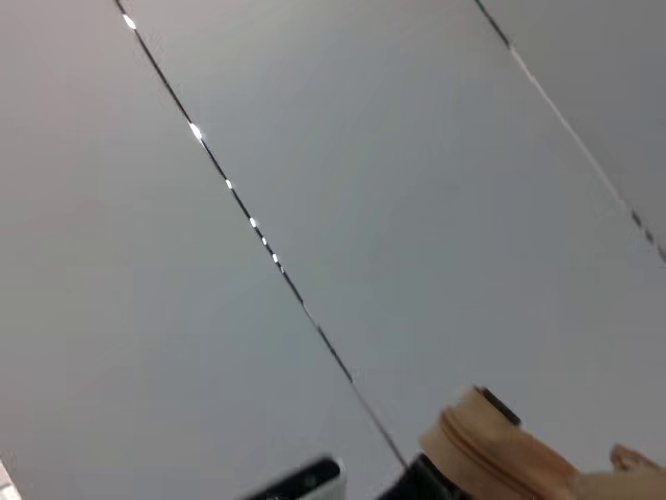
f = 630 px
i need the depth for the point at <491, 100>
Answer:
Approx. 79.8 centimetres.
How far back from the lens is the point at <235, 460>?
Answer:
Approx. 73.3 centimetres.
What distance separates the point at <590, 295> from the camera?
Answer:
Approx. 76.8 centimetres.
